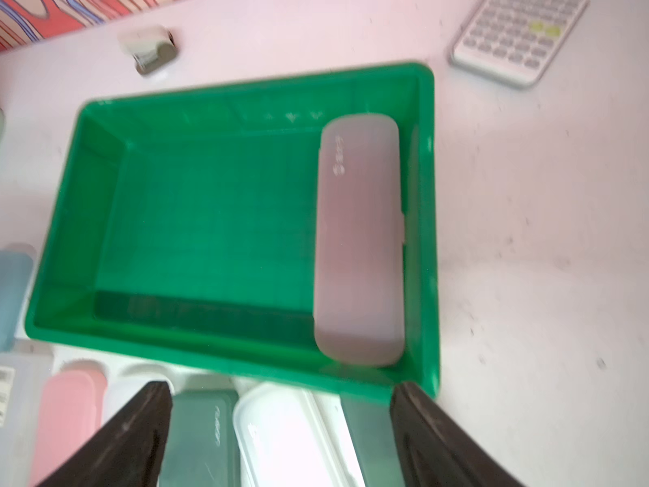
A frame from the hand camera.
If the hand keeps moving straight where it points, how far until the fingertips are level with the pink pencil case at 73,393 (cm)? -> In the gripper's forward direction, the gap from the tips to the pink pencil case at 73,393 measures 12.8 cm.
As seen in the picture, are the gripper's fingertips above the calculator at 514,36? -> No.
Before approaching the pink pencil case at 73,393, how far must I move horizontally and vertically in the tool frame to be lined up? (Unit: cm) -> The alignment correction needed for the pink pencil case at 73,393 in the gripper's own frame is 23.1 cm left and 17.3 cm down.
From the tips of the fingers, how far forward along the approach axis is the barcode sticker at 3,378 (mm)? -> The barcode sticker at 3,378 lies ahead of the gripper tips, along the gripper axis, by 145 mm.
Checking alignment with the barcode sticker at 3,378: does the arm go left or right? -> Aligning the TCP with the barcode sticker at 3,378 requires a shift to the left.
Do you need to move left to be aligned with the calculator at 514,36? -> No.
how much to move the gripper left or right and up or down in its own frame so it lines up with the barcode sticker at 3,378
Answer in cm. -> In the gripper's own frame, pointing the fingers straight at the barcode sticker at 3,378 calls for a shift of 32.4 cm left and 17.4 cm down.
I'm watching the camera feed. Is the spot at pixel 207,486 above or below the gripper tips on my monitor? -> In the image, the spot at pixel 207,486 is below the gripper tips.
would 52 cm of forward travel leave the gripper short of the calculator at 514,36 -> No.
